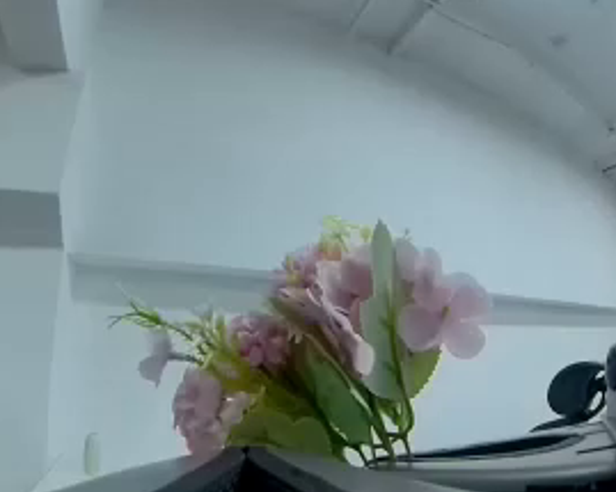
distance from camera to point (383,97) (m): 1.94
camera range to point (365,438) (m): 0.13
range to point (177,72) (m): 1.40
farther one between point (271,140) and point (443,104): point (443,104)
estimated depth of point (204,28) (m): 1.56
